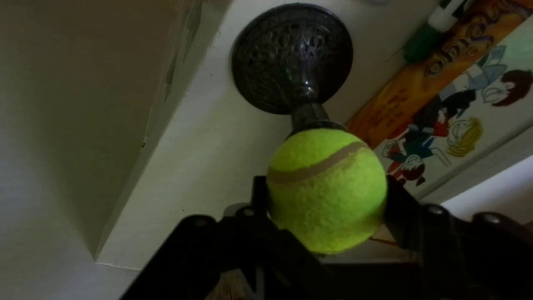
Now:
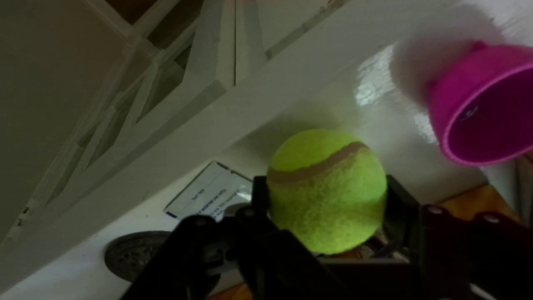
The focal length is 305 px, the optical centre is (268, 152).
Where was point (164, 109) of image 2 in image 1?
out of view
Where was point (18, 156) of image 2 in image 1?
[122, 109]
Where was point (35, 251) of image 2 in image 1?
[165, 114]
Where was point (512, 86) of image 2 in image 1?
out of view
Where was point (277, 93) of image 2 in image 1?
out of view
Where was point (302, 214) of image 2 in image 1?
moved
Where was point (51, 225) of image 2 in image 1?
[171, 89]
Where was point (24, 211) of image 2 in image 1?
[143, 148]
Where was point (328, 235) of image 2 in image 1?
moved
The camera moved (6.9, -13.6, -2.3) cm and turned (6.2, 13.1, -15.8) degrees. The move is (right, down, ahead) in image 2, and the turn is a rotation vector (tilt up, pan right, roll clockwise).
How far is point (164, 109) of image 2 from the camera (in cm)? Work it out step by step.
Same point in image 1: out of view, so can't triangulate
Depth ≈ 32.6 cm
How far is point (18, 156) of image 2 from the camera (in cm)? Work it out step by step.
Same point in image 1: (122, 109)
Lens distortion: small
Without the rotation = (122, 109) rotated by (-6.2, -13.1, 15.8) degrees = (45, 85)
Disparity in y = 85 − 156 = -71 px
Pixels from centre = 85 − 152 = -67 px
Depth = (focal length × move down − pixels from centre × move ahead) ÷ disparity = (305 × (-13.6) − (-67) × (-2.3)) ÷ (-71) = (-4148 − 154.1) ÷ (-71) = -4302.1 ÷ (-71) = 60.6 cm
